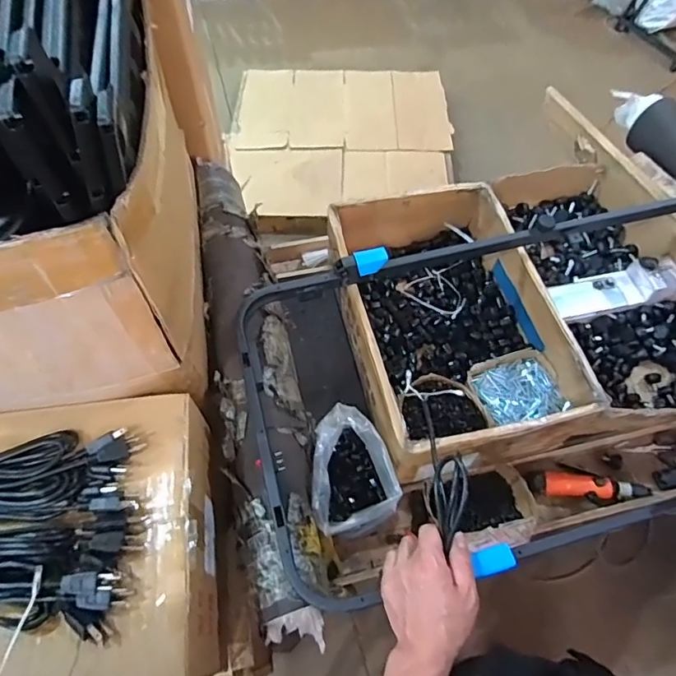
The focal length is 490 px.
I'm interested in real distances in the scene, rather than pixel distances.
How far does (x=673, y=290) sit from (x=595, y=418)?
36.9 cm

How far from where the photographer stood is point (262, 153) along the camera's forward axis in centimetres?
214.7

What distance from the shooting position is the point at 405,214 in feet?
3.31

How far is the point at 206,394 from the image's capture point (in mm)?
778

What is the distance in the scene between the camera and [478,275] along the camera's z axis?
1054 mm

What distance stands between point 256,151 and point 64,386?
1.75 meters

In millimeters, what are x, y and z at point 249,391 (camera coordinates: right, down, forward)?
(-130, 78, 724)

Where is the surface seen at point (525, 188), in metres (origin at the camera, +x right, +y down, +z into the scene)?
(0.429, -0.342, 1.134)

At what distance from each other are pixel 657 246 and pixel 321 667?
4.214 feet

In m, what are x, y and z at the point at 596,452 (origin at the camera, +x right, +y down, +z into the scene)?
(0.498, 0.221, 0.952)

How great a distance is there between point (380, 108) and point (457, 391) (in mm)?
1833

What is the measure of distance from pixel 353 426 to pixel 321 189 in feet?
4.72

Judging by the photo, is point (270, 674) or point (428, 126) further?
point (428, 126)

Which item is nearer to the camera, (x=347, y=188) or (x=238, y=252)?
(x=238, y=252)

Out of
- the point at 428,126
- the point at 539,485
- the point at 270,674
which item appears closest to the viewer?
the point at 539,485

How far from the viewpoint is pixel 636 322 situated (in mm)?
981

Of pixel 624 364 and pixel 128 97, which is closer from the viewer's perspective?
pixel 128 97

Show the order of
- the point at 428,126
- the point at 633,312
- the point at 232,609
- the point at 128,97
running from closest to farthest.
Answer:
the point at 128,97 < the point at 232,609 < the point at 633,312 < the point at 428,126

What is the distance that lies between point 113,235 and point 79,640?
436mm

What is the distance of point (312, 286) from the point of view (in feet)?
2.72

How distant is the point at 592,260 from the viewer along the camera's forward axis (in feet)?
3.60

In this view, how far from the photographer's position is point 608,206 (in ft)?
3.71

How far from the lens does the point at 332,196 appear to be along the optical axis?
197.2 cm
